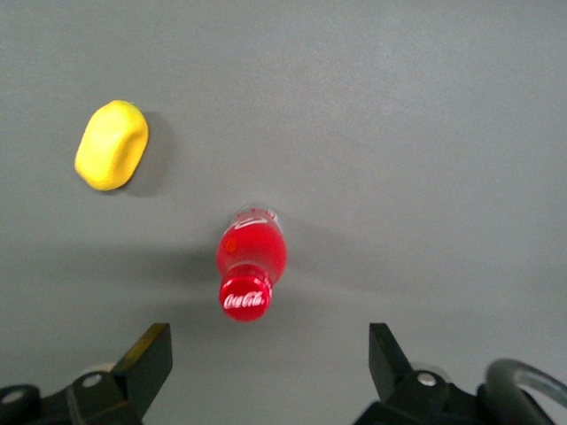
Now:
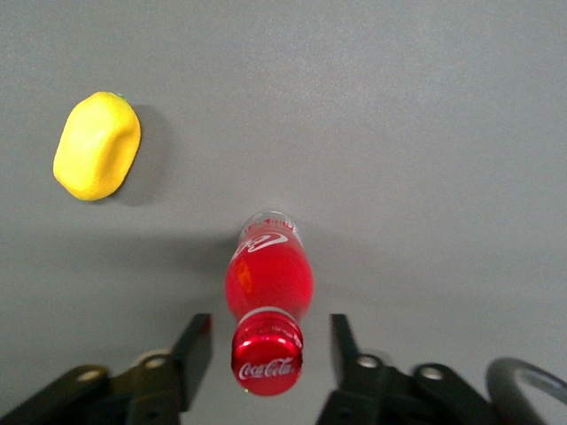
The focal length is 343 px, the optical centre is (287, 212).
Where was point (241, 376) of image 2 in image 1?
[225, 306]
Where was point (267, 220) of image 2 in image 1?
[253, 210]
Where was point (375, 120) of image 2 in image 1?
[346, 129]
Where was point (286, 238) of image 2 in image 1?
[266, 221]
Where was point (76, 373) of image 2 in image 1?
on the gripper
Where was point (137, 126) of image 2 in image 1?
[146, 129]
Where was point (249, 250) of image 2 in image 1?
[235, 227]
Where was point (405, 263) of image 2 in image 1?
[371, 251]
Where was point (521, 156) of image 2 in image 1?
[470, 161]
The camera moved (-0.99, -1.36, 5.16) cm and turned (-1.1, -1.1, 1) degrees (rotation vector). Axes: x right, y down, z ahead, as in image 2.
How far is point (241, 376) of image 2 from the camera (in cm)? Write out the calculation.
In image 1: (225, 306)
Lens distortion: small
Without the rotation = (225, 306) rotated by (1.1, 1.1, -1) degrees = (234, 300)
Parallax in y = 300 - 376 = -76 px
Pixels from centre = 300 - 212 = 88 px
Depth = (focal length × move down - pixels from centre × move ahead) / parallax = (343 × (-1.36) - 88 × 5.16) / (-76) = (-466.48 - 454.08) / (-76) = -920.56 / (-76) = 12.1 cm
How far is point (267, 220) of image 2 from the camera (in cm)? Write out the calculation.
In image 1: (253, 210)
Lens distortion: small
Without the rotation = (253, 210) rotated by (1.1, 1.1, -1) degrees = (260, 204)
Parallax in y = 204 - 220 = -16 px
Pixels from centre = 204 - 212 = -8 px
Depth = (focal length × move down - pixels from centre × move ahead) / parallax = (343 × (-1.36) - (-8) × 5.16) / (-16) = (-466.48 - (-41.28)) / (-16) = -425.2 / (-16) = 26.6 cm
